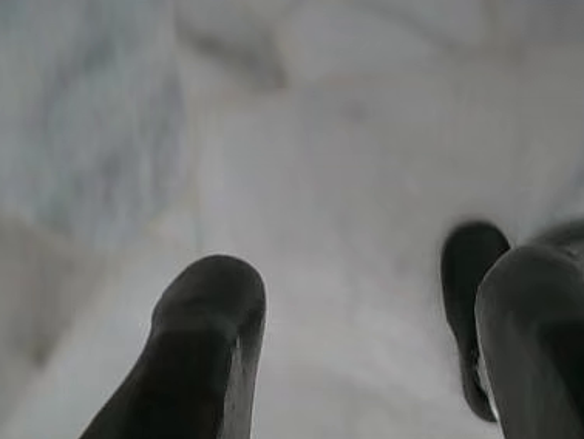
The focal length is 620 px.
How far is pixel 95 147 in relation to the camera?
61.3cm

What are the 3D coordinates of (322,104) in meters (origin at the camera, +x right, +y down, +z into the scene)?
(0.029, -0.106, 0.582)

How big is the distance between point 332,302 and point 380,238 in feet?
0.254

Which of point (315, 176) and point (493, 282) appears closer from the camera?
point (493, 282)

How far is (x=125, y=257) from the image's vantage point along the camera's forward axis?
623 millimetres

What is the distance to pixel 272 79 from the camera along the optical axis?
1.920 ft

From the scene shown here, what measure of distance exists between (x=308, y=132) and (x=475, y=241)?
185 mm

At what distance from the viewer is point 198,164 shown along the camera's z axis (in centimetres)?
60.3

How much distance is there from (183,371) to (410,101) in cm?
53.2

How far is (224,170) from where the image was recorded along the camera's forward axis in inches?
23.66

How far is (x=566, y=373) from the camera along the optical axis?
0.220 feet

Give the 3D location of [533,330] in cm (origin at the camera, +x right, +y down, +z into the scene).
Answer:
(3.1, 1.4, 7.7)

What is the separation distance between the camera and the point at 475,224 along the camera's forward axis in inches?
22.68

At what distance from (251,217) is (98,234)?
0.505ft

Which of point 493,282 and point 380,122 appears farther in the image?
point 380,122

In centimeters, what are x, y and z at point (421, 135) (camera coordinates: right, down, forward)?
(12.0, -7.7, 57.4)

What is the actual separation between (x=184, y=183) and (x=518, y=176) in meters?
0.314

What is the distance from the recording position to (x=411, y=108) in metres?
0.572

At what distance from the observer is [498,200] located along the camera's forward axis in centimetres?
57.3

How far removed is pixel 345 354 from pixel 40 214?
1.086ft
